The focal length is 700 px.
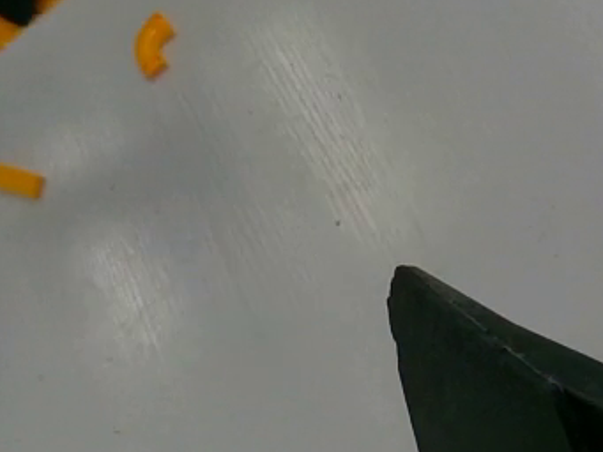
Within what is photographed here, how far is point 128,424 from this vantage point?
1.332 ft

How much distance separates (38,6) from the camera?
0.189 meters

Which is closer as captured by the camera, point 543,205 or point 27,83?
point 543,205

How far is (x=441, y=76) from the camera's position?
42.6 cm

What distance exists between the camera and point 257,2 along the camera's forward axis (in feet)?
1.458

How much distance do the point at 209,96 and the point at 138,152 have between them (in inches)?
2.27

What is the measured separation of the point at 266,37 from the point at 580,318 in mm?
245

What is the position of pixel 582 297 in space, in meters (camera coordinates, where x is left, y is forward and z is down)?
(-0.150, 0.399, 0.038)

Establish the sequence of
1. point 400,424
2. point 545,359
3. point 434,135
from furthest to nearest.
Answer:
point 434,135, point 400,424, point 545,359

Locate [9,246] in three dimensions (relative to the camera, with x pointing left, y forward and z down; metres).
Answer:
(0.188, 0.430, 0.013)

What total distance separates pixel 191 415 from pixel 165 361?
35 mm

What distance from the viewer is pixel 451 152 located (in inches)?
16.45

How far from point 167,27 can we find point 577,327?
11.90 inches

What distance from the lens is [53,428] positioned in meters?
0.409

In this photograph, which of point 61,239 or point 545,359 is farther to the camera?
point 61,239

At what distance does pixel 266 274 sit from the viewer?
0.414 meters

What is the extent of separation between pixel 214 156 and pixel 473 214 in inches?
6.14

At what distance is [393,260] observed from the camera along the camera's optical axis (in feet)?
1.345

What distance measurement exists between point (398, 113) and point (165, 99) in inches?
5.76

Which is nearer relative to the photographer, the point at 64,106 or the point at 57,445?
the point at 57,445

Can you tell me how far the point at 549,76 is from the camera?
0.421m

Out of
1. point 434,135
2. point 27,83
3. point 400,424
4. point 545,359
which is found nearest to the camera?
point 545,359

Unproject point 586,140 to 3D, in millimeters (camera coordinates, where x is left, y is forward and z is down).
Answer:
(-159, 413, -49)
